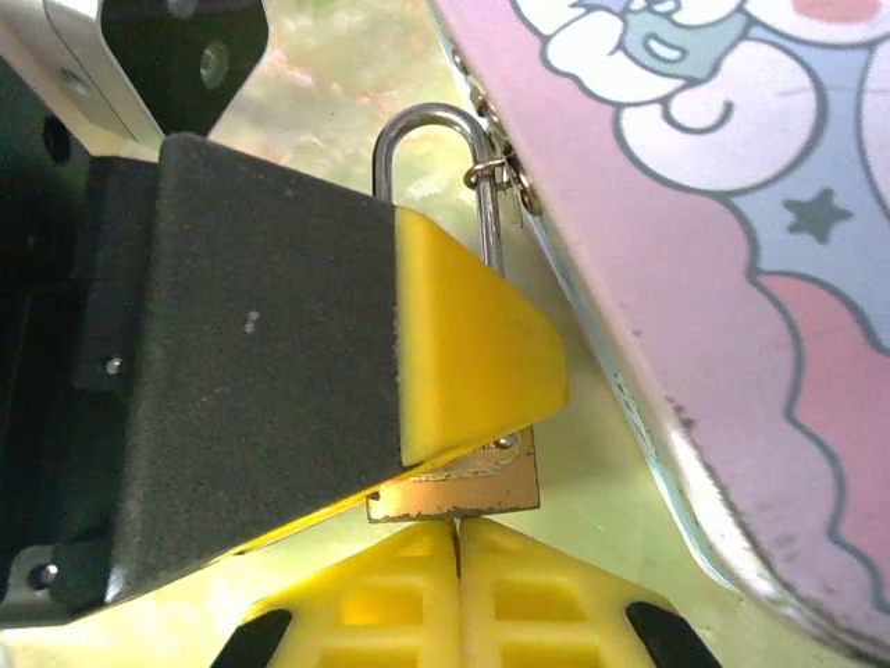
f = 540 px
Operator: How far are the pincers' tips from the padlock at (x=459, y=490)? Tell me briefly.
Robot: Measured from the fingertips, the padlock at (x=459, y=490) is 1.2 cm away.
